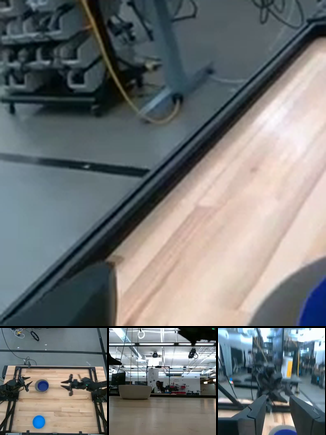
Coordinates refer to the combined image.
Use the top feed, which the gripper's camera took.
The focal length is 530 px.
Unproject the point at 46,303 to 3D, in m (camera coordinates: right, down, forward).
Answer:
(-0.018, 0.022, 0.084)

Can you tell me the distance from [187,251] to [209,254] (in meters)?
0.02

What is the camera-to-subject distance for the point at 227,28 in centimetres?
400.5

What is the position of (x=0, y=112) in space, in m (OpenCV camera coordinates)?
(-1.113, -0.339, 3.726)

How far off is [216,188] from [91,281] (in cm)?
39.8

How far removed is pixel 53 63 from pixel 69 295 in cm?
333.4

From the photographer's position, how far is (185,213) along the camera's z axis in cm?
46.6

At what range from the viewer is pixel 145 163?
251.2 cm

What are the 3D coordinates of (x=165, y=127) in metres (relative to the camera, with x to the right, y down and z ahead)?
(0.015, -0.181, 2.814)

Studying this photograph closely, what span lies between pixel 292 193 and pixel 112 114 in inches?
108.58

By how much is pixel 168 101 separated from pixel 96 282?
10.024 ft

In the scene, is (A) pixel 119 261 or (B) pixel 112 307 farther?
(A) pixel 119 261

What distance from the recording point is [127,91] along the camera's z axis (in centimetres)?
338.1

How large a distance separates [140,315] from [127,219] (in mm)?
118

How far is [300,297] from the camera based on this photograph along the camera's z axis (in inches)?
10.36

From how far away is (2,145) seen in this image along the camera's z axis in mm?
3194

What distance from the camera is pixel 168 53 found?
3.13 m

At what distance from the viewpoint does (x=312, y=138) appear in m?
0.52

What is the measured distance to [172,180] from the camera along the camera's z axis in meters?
0.51
